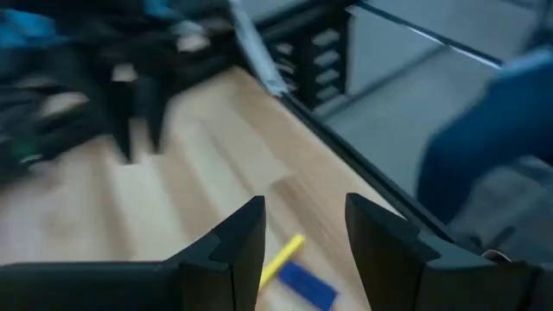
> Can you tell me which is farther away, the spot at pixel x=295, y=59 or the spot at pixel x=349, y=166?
The spot at pixel x=295, y=59 is the more distant one.
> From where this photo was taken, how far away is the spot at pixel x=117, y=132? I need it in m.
Its depth is about 0.203 m.
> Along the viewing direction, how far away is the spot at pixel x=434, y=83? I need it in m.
Maybe 1.545 m.
